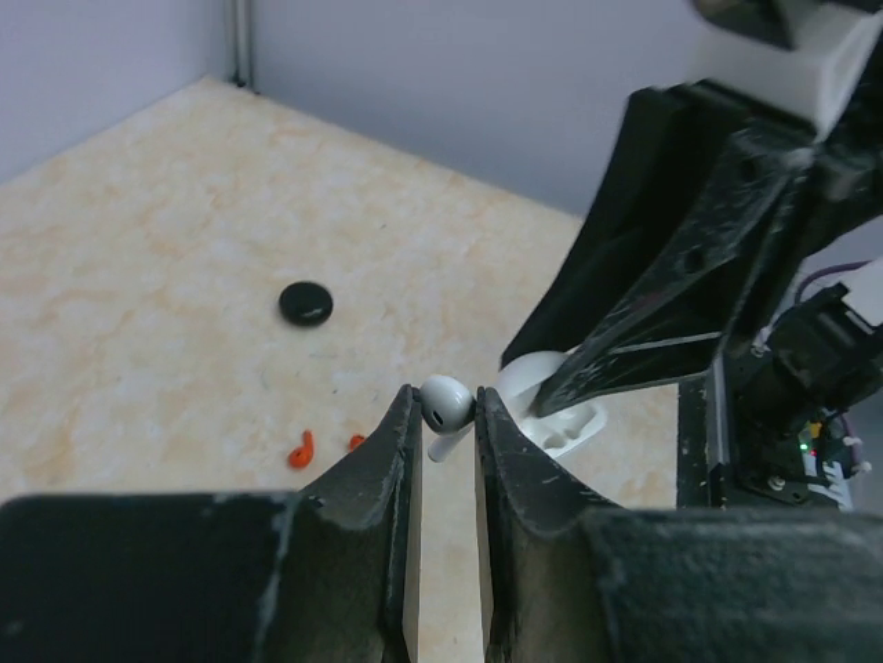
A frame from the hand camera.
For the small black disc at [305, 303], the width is 1.8 inches.
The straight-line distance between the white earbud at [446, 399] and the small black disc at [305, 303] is 14.9 inches.
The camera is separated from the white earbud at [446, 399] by 5.4 inches.
